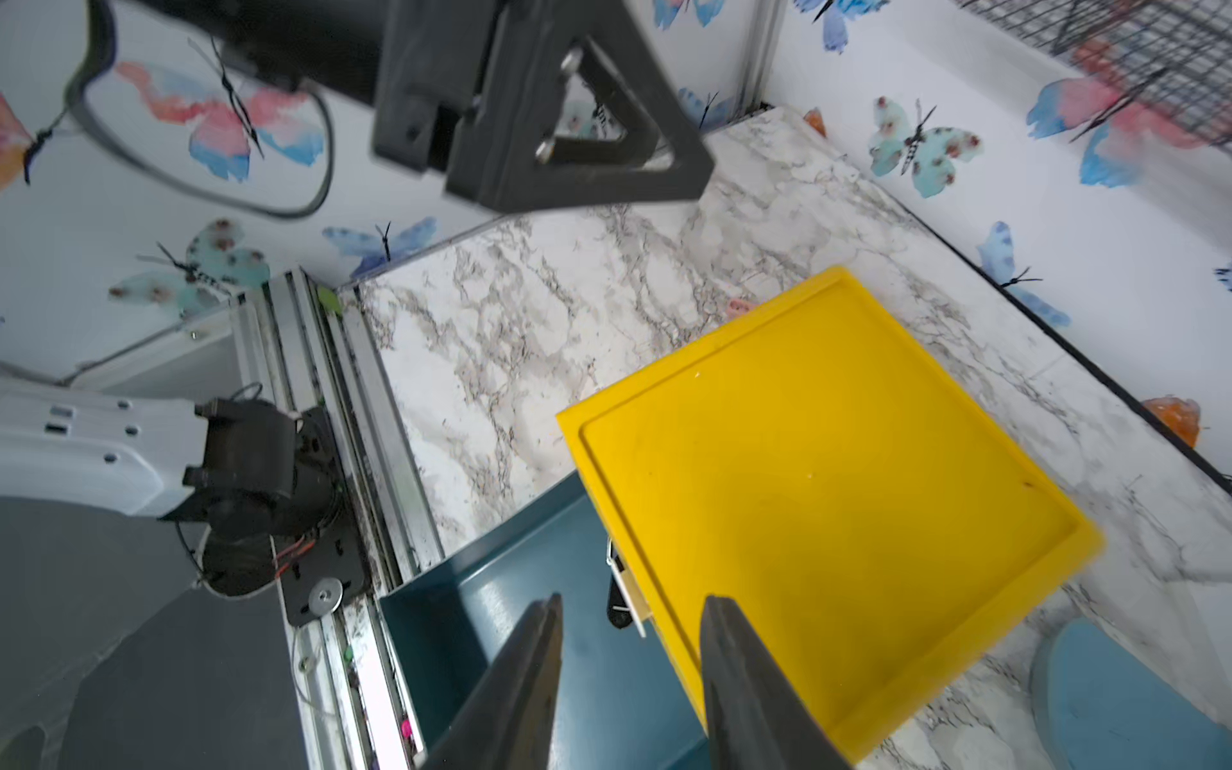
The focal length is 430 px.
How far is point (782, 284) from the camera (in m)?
0.55
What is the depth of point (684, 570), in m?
0.20
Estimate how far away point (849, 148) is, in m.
0.64
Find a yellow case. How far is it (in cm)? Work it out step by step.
Position in the image: (802, 477)
Edges: (659, 631), (951, 378)
Apparent size = √((951 - 659)² + (631 - 378)²) = 386 px
True size ≈ 20.1 cm
Distance from the camera = focal length × true size / apparent size = 430 × 20.1 / 386 = 22.4 cm
